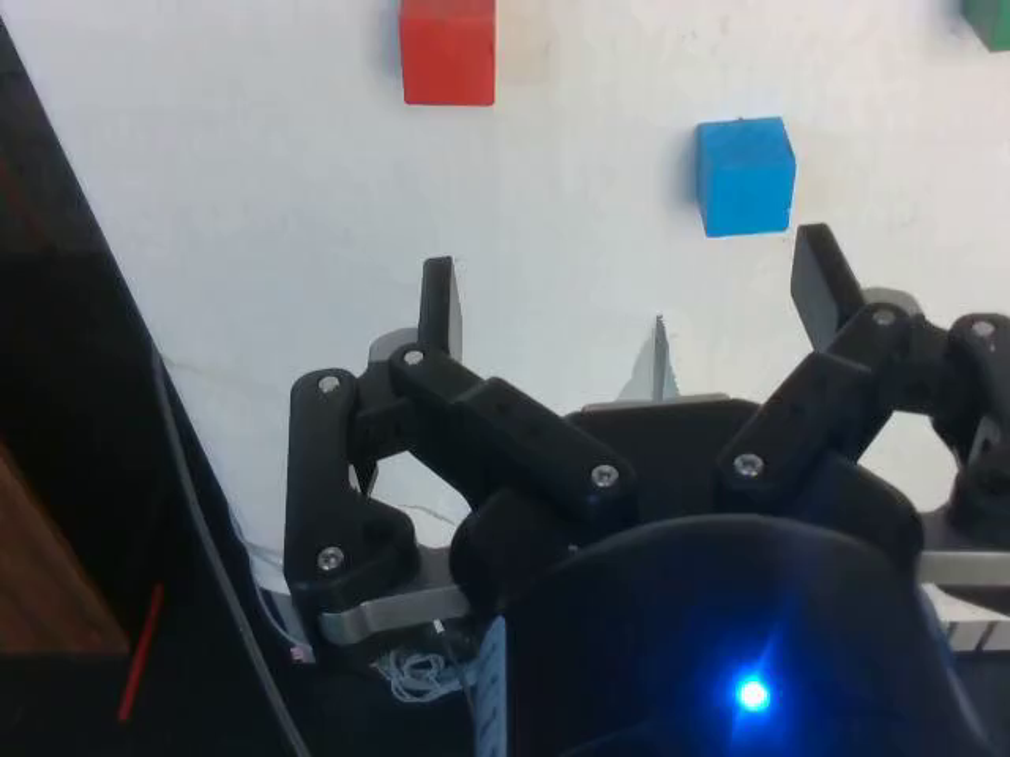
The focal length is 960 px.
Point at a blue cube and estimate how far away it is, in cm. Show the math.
Position in the image: (744, 175)
Endpoints: (742, 118), (748, 233)
Size in the image = sqrt((748 - 742)**2 + (233 - 118)**2) = 115 px
True size ~ 6.9 cm
Distance = focal length * true size / size in the image = 960 * 6.9 / 115 = 57.6 cm
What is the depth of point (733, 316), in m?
0.693
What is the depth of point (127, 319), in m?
1.423
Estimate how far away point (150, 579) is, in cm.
120.1
